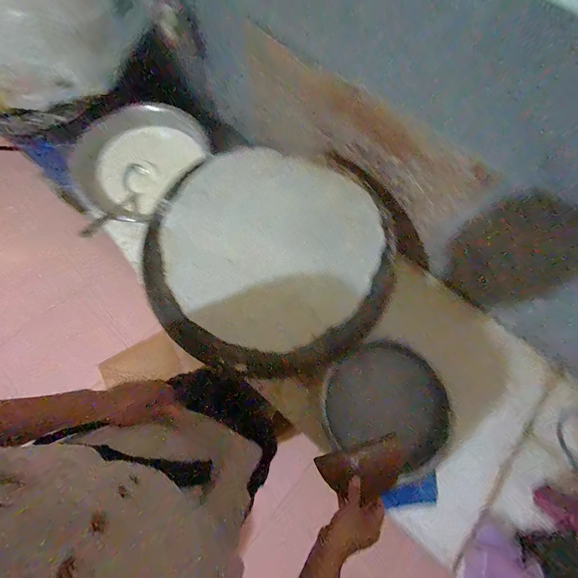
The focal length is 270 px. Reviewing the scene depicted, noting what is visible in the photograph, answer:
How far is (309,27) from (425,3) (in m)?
0.185

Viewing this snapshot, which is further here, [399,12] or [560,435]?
[560,435]

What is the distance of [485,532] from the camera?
0.646 metres

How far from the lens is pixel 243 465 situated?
588mm

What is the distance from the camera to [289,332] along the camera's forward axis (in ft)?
1.810

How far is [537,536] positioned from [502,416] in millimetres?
278

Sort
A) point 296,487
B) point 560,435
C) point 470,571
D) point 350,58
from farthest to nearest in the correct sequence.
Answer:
point 296,487 → point 560,435 → point 470,571 → point 350,58

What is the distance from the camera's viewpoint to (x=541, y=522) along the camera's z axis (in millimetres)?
601

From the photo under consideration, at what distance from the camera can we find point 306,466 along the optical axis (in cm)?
89.1

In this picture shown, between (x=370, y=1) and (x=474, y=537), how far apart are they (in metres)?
1.114

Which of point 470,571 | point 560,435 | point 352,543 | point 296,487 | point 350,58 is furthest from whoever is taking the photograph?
point 296,487

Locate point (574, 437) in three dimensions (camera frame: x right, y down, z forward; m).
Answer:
(0.692, 0.358, 0.659)

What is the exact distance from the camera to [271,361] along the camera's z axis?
549mm

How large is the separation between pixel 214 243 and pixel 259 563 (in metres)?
0.872

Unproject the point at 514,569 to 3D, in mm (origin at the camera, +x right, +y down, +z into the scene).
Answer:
(472, 587, 569)

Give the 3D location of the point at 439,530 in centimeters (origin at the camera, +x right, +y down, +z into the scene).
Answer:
(39.3, 63.0, 71.0)

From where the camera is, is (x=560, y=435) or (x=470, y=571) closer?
(x=470, y=571)

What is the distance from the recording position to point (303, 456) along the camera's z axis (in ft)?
3.009

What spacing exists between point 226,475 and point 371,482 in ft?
0.972

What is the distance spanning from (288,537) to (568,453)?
74.8cm

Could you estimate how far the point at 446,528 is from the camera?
705 millimetres

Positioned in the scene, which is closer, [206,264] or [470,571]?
[206,264]

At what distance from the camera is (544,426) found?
2.319 ft
